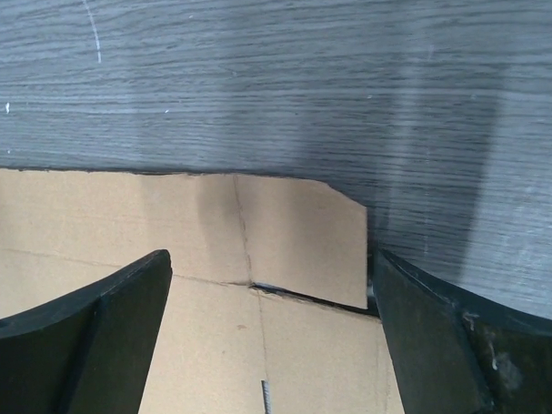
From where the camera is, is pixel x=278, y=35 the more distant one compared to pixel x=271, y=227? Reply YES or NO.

NO

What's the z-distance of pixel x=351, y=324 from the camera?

16.5 cm.

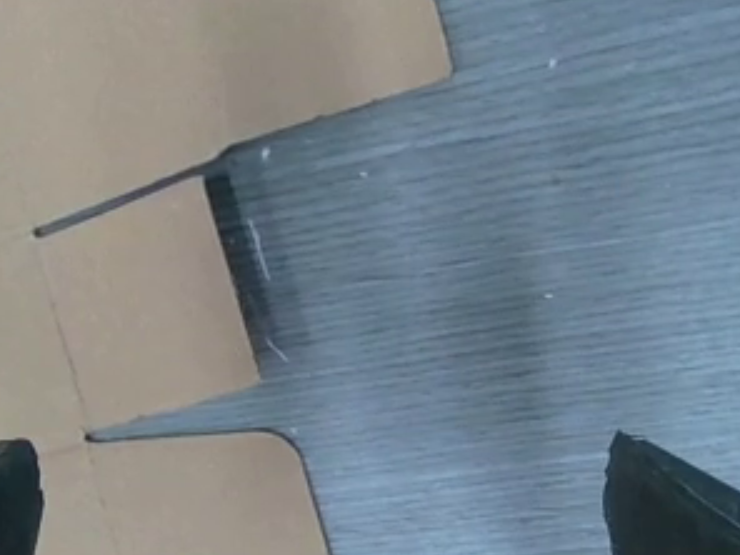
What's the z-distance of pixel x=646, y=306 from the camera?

24.4 cm.

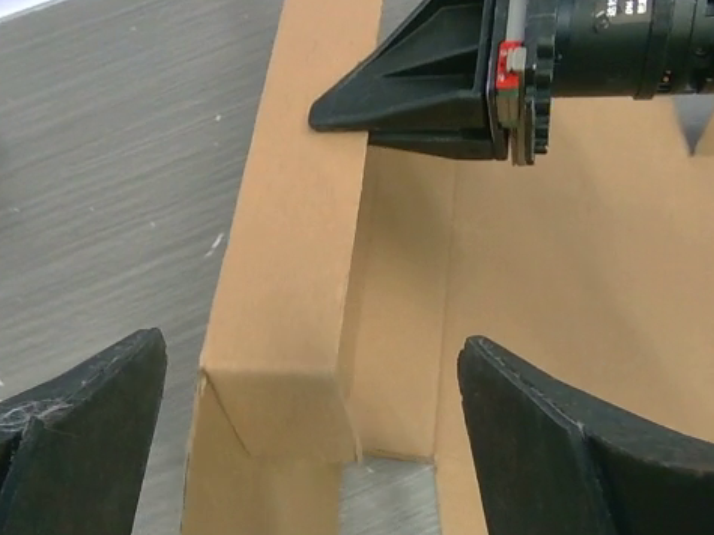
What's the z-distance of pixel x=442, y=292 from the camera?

43.0 cm.

